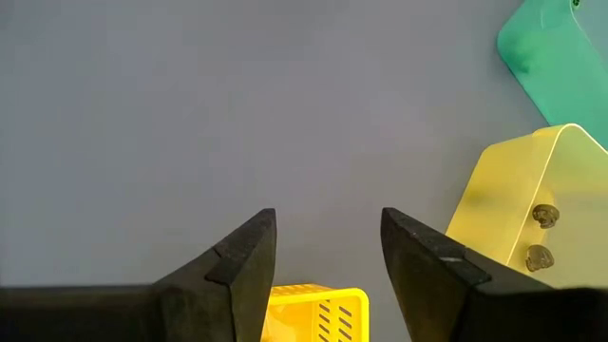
**Question:** In the direction the fingers point, how far is the yellow slotted crate at pixel (x=315, y=313) ahead of the jaws, in centimetres? Leave out the unit.
**Answer:** 7.6

**Question:** Need to align with the yellow slotted crate at pixel (x=315, y=313): what's my horizontal and vertical correction, in centimetres? Leave out the unit. Use signs: + is right and down.
**Answer:** [-0.1, 11.9]

